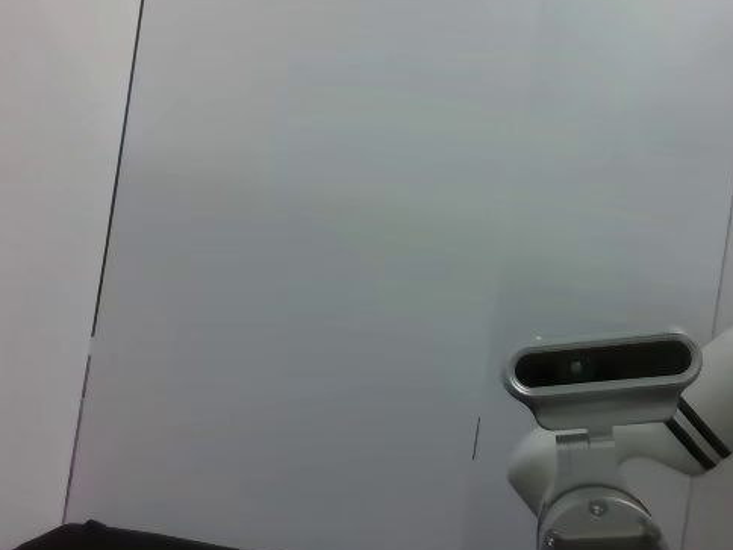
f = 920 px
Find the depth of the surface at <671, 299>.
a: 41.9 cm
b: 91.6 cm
b
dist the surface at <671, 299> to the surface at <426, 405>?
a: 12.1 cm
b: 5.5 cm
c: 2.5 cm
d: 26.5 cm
d
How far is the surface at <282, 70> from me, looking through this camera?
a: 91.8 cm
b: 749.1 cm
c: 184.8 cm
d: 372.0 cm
a
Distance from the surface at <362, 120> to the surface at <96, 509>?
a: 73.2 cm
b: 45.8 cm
b
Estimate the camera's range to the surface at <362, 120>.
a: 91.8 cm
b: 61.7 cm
a
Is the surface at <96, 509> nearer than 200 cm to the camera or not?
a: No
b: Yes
b
